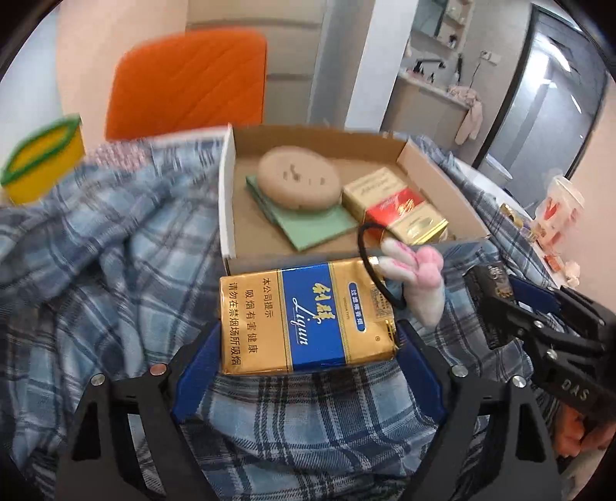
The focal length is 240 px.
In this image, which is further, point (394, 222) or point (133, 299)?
point (394, 222)

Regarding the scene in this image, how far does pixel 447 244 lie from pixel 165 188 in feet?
0.857

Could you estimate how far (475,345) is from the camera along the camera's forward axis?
15.1cm

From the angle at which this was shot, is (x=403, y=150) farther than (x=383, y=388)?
Yes

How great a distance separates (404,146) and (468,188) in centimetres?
10.7

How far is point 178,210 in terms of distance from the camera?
19.4 cm

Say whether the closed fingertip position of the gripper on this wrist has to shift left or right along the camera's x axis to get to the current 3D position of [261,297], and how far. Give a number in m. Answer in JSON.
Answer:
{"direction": "left", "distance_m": 0.022}

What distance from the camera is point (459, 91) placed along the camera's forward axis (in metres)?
1.100

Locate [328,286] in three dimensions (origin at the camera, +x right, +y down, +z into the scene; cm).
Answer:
(1.1, 1.5, 11.6)

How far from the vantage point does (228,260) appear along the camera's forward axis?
0.411 feet

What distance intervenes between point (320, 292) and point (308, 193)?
0.105m

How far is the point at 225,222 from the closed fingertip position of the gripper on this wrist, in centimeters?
7.4

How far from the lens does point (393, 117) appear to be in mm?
1176

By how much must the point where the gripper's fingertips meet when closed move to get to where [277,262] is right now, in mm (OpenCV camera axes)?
(-16, -32, 4)

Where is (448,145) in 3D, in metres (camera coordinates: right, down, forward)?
(1.072, -0.841, 1.413)

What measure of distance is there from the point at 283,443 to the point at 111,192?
24.7 centimetres

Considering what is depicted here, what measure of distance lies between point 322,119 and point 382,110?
1.301ft

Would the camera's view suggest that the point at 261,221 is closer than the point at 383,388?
No

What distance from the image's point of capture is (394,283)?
115mm

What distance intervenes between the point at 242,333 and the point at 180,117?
427mm

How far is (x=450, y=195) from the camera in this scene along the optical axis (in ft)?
0.759

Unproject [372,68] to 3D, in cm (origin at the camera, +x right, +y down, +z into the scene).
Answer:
(32.1, -91.8, 85.1)

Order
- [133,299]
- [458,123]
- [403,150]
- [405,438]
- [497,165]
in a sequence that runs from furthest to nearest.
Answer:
[497,165] → [458,123] → [403,150] → [133,299] → [405,438]

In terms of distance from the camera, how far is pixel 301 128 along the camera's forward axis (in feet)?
0.806

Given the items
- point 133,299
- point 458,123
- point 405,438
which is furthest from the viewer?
point 458,123

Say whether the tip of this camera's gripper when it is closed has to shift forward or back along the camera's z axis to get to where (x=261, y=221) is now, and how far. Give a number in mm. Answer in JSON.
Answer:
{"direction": "forward", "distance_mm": 67}

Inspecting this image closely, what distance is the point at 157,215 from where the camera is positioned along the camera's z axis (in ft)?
0.613
